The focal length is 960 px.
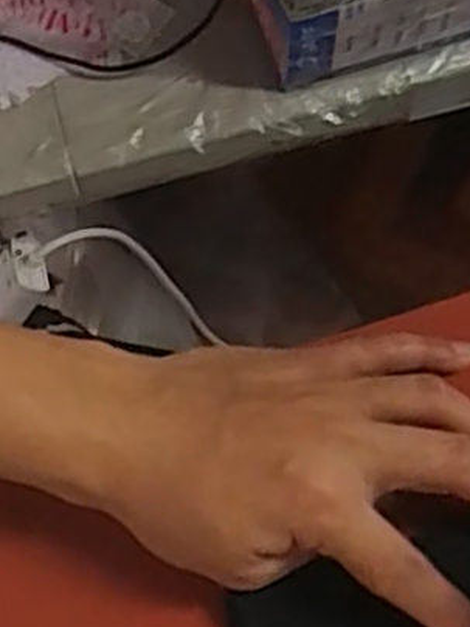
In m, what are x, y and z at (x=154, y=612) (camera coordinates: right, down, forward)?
(-0.030, 0.110, 0.363)

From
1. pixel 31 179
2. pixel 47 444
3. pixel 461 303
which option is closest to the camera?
pixel 47 444

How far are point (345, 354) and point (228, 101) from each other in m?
0.263

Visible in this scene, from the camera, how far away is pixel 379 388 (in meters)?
0.353

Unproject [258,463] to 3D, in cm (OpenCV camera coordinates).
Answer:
(0.8, 5.0, 32.7)

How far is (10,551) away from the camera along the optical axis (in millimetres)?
367

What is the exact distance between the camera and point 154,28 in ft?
1.990

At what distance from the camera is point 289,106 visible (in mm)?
588

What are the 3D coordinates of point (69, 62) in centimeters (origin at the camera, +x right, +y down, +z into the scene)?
(-10.5, -15.8, 59.8)

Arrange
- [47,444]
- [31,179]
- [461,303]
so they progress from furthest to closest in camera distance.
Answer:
1. [31,179]
2. [461,303]
3. [47,444]

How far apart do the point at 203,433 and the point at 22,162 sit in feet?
0.972

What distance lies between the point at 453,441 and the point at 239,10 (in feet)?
1.187

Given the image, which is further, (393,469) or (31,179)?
(31,179)

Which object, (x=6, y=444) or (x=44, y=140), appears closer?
(x=6, y=444)

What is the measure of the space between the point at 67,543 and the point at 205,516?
0.232ft

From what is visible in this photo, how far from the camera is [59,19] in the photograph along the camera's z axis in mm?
613

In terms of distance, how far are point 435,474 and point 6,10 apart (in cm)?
43.6

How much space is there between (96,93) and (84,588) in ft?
1.096

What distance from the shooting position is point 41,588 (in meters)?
0.365

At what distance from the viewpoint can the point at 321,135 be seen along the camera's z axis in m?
0.597

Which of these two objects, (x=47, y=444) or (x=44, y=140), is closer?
(x=47, y=444)

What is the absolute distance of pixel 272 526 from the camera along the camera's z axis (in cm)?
32.4

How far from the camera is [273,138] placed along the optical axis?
1.940ft
